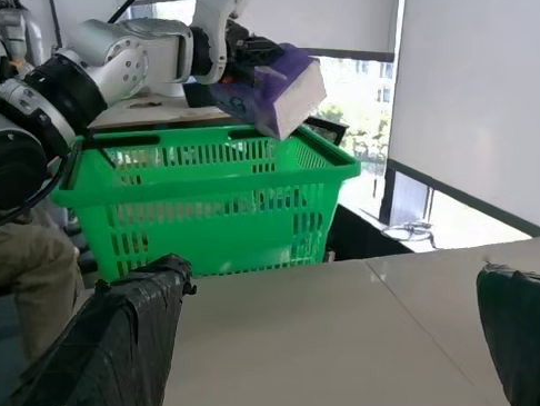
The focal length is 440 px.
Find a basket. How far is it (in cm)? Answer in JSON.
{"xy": [207, 218], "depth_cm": 57.3}
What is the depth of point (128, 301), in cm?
7.2
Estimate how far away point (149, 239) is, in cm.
56.4
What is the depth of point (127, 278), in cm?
8.2
